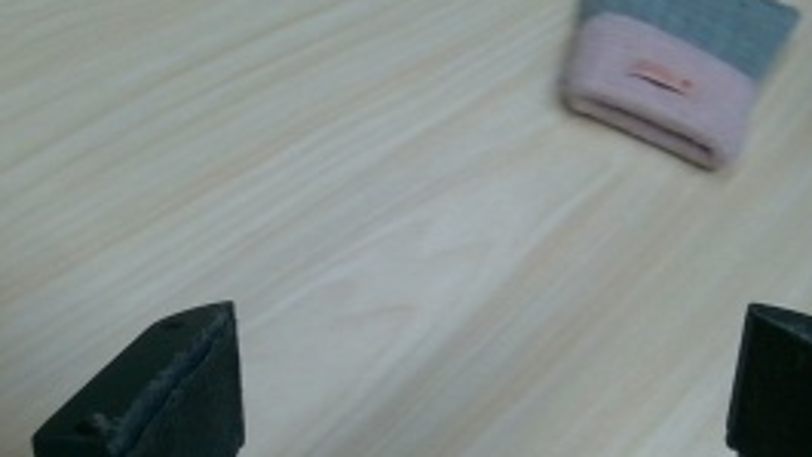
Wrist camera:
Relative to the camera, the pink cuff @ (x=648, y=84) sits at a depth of 28.6cm.
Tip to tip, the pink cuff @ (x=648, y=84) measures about 8.2cm.
